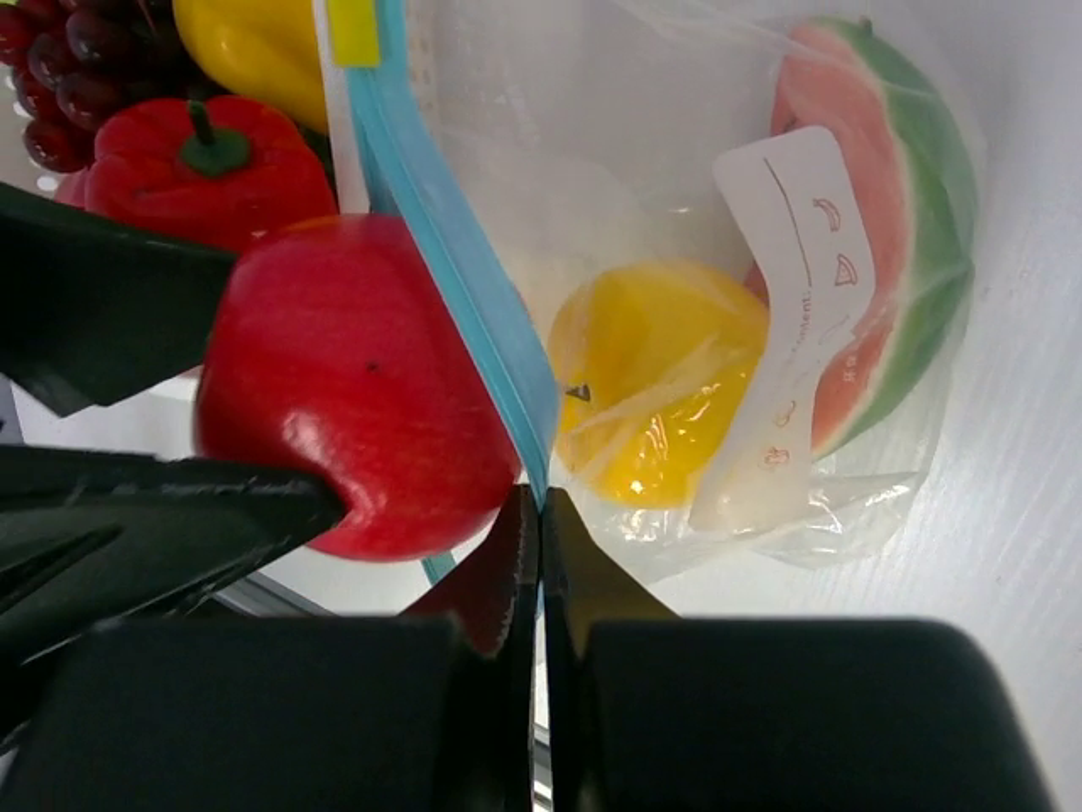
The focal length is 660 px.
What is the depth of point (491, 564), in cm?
9.7
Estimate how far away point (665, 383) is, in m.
0.189
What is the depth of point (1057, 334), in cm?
21.0
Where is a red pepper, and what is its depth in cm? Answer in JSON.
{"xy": [220, 173], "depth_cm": 20.4}
